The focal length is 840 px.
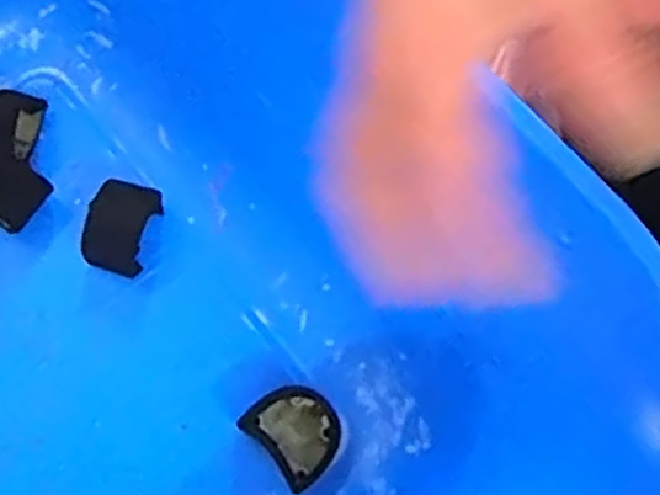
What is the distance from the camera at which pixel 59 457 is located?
456 mm

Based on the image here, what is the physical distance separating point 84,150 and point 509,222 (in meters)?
0.334

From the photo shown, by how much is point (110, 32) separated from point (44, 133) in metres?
0.074

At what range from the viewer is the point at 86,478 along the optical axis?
0.456 meters

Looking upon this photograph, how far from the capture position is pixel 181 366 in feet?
1.557

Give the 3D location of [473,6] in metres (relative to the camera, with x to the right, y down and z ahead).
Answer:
(0.038, -0.063, 0.219)

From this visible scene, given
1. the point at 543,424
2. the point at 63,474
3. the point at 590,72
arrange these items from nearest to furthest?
the point at 590,72 < the point at 543,424 < the point at 63,474

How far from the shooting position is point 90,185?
19.41 inches

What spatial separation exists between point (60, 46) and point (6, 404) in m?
0.215

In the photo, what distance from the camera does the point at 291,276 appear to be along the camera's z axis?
0.481 metres

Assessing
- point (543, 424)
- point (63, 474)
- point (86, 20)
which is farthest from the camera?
point (86, 20)

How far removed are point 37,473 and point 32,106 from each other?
0.203m

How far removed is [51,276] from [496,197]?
0.318 metres

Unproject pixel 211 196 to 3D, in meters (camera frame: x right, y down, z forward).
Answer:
(-0.070, -0.030, 0.488)

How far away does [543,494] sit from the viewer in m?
0.364

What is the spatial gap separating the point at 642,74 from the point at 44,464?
14.56 inches

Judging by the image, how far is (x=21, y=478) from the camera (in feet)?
1.480

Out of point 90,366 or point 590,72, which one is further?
point 90,366

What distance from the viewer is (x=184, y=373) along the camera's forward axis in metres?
0.474

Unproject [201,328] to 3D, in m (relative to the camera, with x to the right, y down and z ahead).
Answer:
(-0.073, 0.045, 0.479)

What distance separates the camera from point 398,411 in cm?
46.3

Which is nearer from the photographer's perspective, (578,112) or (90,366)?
(578,112)

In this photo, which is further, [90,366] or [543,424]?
[90,366]
